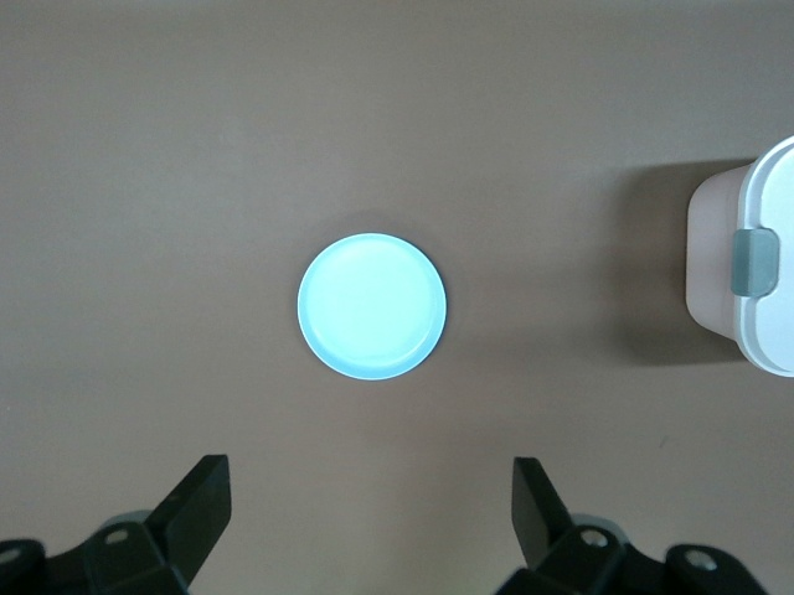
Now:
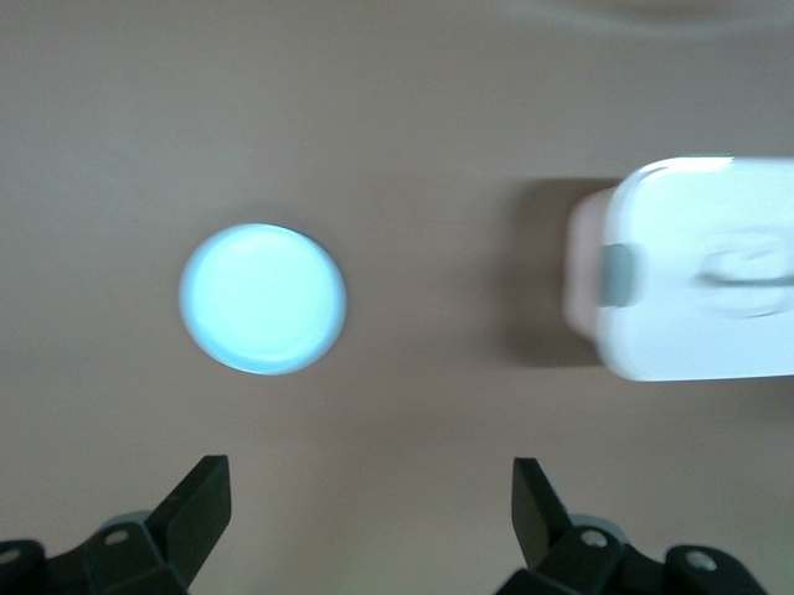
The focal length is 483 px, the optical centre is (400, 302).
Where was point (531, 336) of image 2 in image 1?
[647, 333]
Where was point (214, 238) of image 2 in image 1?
[322, 249]
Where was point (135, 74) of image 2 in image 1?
[246, 100]
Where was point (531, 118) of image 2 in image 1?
[638, 103]
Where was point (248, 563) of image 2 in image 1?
[363, 567]
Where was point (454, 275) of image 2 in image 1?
[562, 273]
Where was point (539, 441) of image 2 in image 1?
[656, 444]
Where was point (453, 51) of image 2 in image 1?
[551, 42]
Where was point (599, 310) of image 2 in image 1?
[736, 301]
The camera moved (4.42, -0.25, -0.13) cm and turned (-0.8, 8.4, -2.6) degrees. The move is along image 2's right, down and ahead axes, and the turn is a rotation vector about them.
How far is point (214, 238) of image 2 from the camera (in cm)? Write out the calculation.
Match in image 1: (322, 249)
Lens distortion: small
Without the rotation = (322, 249) rotated by (0.8, -8.4, 2.6) degrees = (250, 235)
Disparity in x = 250 - 214 = 36 px
Pixels from centre = 250 - 400 = -150 px
Depth = (focal length * move right - pixels from centre * move ahead) / disparity = (483 * 4.42 - (-150) * (-0.13)) / 36 = (2134.86 - 19.5) / 36 = 2115.36 / 36 = 58.8 cm
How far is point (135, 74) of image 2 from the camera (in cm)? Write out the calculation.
Match in image 1: (246, 100)
Lens distortion: small
Without the rotation = (246, 100) rotated by (0.8, -8.4, 2.6) degrees = (173, 71)
Disparity in x = 173 - 135 = 38 px
Pixels from centre = 173 - 400 = -227 px
Depth = (focal length * move right - pixels from centre * move ahead) / disparity = (483 * 4.42 - (-227) * (-0.13)) / 38 = (2134.86 - 29.51) / 38 = 2105.35 / 38 = 55.4 cm
